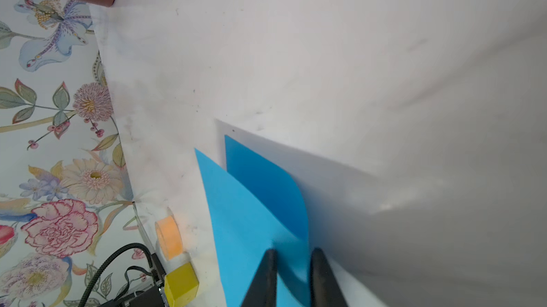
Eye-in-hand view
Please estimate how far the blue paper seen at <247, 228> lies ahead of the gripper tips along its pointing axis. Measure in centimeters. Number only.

2.5

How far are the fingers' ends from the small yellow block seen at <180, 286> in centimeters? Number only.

25.2

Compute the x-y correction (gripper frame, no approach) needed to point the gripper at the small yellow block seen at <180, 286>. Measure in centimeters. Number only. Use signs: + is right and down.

-12.8, 19.0

